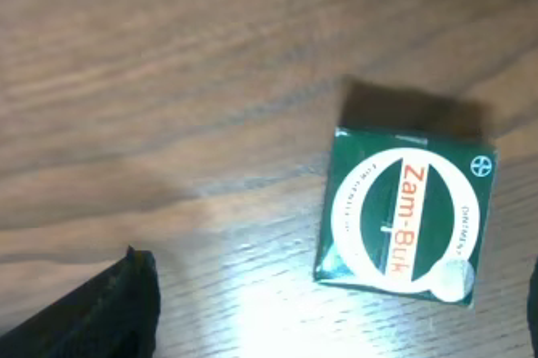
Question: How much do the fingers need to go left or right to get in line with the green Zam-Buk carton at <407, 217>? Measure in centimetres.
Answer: right by 2.4 cm

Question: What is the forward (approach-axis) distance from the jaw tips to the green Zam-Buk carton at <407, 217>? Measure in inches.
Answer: 3.6 in

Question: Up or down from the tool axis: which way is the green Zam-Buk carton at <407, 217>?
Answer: down

